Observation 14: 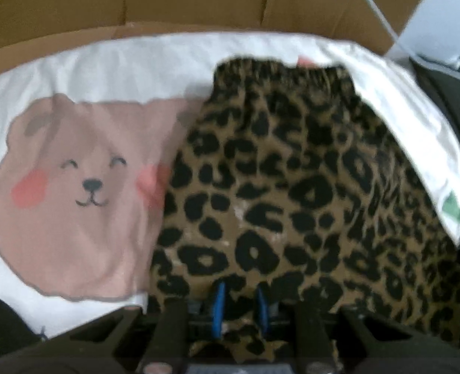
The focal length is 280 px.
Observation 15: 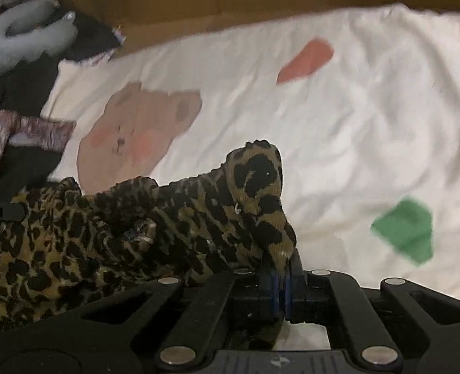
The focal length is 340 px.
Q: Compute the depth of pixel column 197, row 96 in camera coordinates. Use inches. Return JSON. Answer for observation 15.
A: {"estimate_in": 17.0}
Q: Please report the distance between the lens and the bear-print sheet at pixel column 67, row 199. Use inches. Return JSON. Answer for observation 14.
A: {"estimate_in": 7.0}
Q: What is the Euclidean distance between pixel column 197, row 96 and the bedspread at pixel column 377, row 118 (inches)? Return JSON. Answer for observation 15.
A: {"estimate_in": 9.2}
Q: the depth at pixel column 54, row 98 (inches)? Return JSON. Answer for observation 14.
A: {"estimate_in": 8.9}
